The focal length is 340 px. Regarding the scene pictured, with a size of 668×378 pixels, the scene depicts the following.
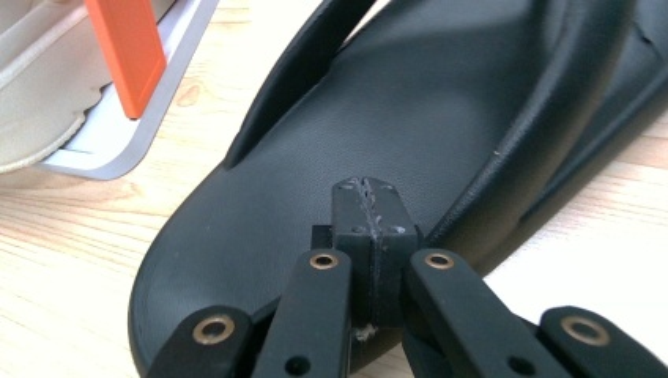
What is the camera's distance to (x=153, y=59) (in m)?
0.178

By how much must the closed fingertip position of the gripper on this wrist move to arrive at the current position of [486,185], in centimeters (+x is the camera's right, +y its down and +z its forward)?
(2.7, -0.7, -3.2)

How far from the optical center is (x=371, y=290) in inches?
3.23

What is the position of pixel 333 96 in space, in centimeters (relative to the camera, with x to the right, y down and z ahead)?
(0.0, -4.2, 15.8)

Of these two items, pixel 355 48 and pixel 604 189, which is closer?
pixel 604 189

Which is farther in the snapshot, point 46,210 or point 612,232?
point 46,210

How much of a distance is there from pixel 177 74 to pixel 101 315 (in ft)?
0.428

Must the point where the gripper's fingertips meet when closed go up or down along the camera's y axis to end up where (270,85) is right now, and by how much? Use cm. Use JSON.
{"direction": "up", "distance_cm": 5.1}

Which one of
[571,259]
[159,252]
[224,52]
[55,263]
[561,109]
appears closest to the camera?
[561,109]

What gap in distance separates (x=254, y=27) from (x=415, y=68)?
0.106m

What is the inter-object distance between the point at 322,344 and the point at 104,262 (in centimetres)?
15.5

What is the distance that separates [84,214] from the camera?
0.577ft

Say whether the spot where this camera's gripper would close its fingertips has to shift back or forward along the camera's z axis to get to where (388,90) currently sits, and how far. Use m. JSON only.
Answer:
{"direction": "forward", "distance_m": 0.040}

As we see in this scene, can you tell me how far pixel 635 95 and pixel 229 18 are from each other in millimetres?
206

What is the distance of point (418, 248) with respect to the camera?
0.079 meters

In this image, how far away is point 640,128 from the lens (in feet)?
0.398

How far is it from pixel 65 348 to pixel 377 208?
0.516ft

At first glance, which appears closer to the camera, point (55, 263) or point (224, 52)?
point (55, 263)

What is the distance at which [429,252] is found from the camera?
0.075 meters

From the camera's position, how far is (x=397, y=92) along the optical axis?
0.150m

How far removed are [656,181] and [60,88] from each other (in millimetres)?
261

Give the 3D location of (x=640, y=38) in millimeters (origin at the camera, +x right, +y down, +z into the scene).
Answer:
(97, -47, 108)

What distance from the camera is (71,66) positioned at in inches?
6.71

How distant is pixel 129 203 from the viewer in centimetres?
17.2

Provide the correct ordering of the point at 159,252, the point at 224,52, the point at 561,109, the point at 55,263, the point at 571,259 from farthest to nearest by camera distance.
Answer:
the point at 224,52 > the point at 55,263 > the point at 159,252 > the point at 571,259 > the point at 561,109

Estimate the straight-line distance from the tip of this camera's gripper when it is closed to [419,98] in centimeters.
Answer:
6.2

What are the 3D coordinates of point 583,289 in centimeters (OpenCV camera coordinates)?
(8.5, 3.4, 11.6)
